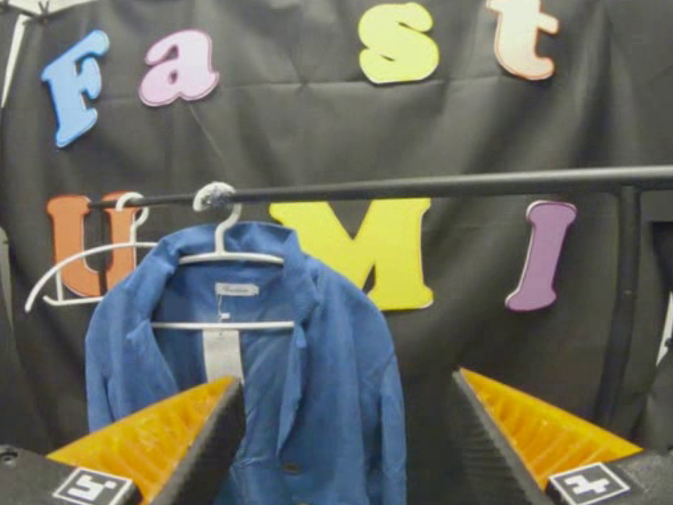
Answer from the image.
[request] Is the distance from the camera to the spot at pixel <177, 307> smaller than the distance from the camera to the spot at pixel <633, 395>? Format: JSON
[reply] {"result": true}
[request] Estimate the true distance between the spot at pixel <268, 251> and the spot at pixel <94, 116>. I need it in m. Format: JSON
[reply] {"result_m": 0.792}
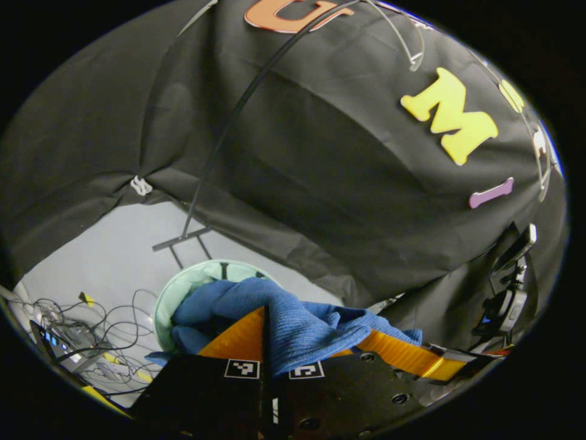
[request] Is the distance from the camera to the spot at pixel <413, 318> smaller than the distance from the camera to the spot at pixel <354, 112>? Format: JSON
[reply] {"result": false}
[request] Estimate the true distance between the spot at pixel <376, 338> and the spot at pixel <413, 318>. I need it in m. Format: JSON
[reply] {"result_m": 1.011}
